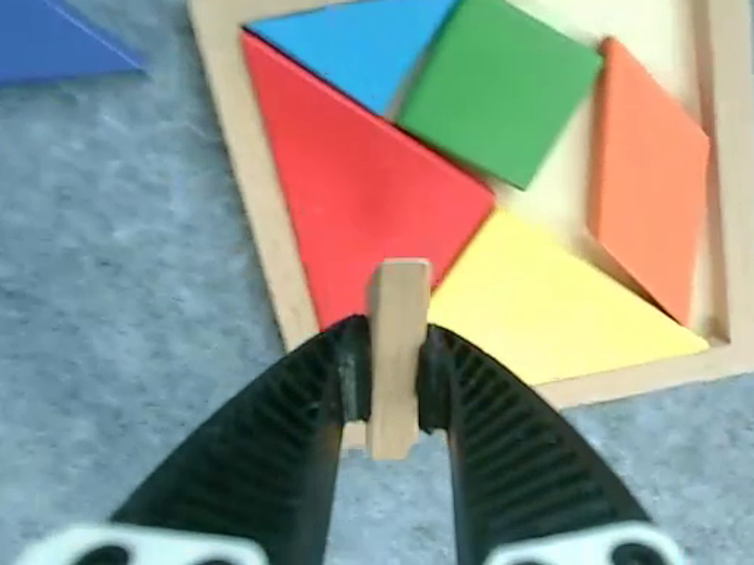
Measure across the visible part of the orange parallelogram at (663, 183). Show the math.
Actual size ≈ 2.8 cm
Edges: (589, 178), (708, 186)
Apparent size = √((708 − 589)² + (186 − 178)²) = 119 px
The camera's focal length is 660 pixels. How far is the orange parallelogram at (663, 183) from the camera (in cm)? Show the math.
Distance from the camera = focal length × actual size ÷ apparent size = 660 × 2.8 ÷ 119 = 15.5 cm
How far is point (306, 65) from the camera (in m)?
0.145
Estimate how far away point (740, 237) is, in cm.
16.2
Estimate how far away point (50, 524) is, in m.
0.186
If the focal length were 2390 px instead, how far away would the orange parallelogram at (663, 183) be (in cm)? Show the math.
Distance from the camera = focal length × actual size ÷ apparent size = 2390 × 2.8 ÷ 119 = 56.2 cm
